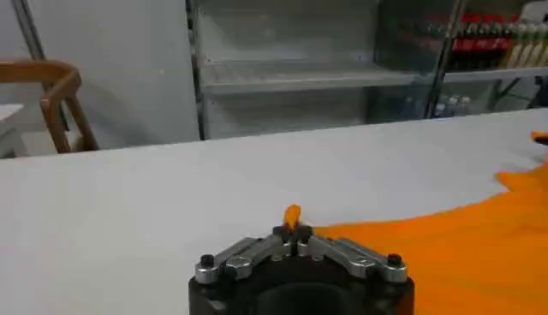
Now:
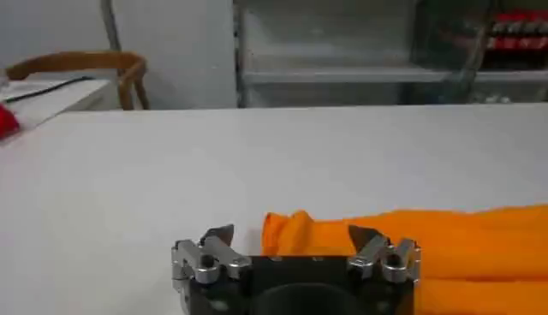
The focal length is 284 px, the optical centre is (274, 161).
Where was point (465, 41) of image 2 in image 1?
[429, 42]
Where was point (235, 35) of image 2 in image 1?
[191, 42]
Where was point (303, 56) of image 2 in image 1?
[264, 60]
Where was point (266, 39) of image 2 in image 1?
[222, 43]
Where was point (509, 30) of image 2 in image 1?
[468, 31]
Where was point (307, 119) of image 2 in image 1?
[301, 150]
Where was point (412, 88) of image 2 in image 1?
[377, 90]
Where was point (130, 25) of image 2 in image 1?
[54, 28]
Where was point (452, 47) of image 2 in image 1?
[417, 48]
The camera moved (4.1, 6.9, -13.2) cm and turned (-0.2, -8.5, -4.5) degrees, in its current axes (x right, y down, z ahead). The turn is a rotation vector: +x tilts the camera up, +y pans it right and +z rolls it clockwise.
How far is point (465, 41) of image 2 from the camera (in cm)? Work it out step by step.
In image 1: (429, 42)
Lens distortion: small
Without the rotation = (429, 42) rotated by (0.2, 8.5, 4.5) degrees = (500, 44)
Disparity in x = 500 - 465 = 35 px
Pixels from centre = 500 - 274 = 226 px
Depth = (focal length * move right - pixels from centre * move ahead) / disparity = (284 * 4.1 - 226 * (-13.2)) / 35 = (1164.4 - (-2983.2)) / 35 = 4147.6 / 35 = 118.5 cm
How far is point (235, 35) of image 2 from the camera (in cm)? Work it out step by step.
In image 1: (191, 42)
Lens distortion: small
Without the rotation = (191, 42) rotated by (0.2, 8.5, 4.5) degrees = (244, 40)
Disparity in x = 244 - 235 = 9 px, too small to triangulate
Estimated depth ≈ 100.1 cm
